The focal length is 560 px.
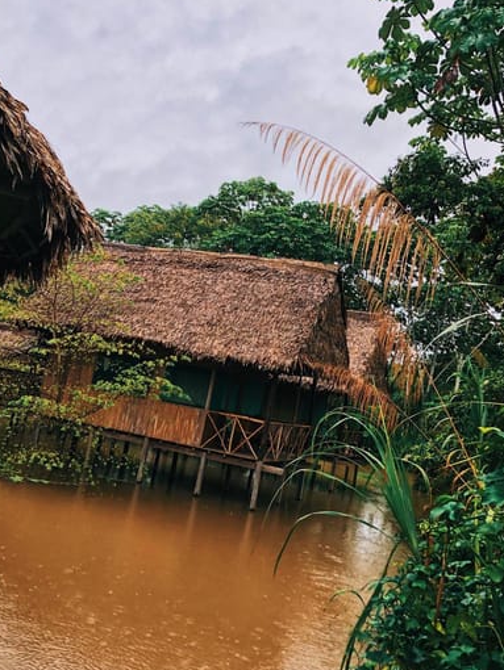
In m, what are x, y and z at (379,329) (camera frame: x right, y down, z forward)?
(0.59, -0.03, 2.55)

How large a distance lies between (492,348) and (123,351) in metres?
9.01

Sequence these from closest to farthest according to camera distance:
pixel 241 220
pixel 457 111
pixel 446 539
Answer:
pixel 446 539
pixel 457 111
pixel 241 220

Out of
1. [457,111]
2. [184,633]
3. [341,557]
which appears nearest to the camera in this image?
[184,633]

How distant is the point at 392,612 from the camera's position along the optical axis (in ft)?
7.67

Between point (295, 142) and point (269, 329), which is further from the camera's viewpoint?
point (269, 329)

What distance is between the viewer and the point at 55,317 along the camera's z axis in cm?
965

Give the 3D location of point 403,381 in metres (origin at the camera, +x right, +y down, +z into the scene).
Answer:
(0.70, 0.22, 2.55)

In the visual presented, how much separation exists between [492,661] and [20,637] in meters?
3.42

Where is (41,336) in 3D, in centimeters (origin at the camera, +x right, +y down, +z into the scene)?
(-416, 5, 1106)

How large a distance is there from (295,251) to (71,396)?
41.6ft

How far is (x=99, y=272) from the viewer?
435 inches

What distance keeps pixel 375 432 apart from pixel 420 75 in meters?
4.09

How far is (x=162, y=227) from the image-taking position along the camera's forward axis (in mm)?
24768

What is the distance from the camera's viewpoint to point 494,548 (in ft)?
6.77

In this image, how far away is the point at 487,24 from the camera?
449 centimetres

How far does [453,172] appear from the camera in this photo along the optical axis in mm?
6724

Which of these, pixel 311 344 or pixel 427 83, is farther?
pixel 311 344

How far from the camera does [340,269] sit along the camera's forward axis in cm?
1160

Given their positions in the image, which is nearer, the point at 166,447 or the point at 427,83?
the point at 427,83

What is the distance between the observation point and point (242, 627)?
4751mm

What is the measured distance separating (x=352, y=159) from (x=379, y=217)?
0.91 ft

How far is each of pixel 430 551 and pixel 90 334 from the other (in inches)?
320
